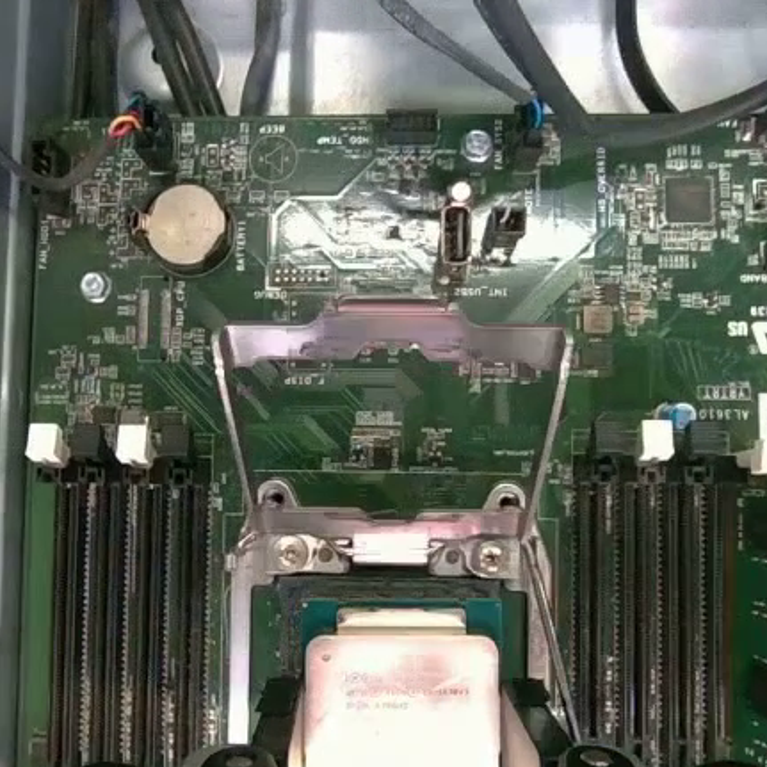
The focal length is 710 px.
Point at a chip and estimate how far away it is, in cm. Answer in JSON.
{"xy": [689, 196], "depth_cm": 17.1}
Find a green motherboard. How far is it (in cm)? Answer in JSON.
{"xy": [735, 276], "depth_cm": 16.9}
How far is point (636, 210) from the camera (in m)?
0.171
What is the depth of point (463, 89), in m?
0.187
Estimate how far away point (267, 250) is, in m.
0.174
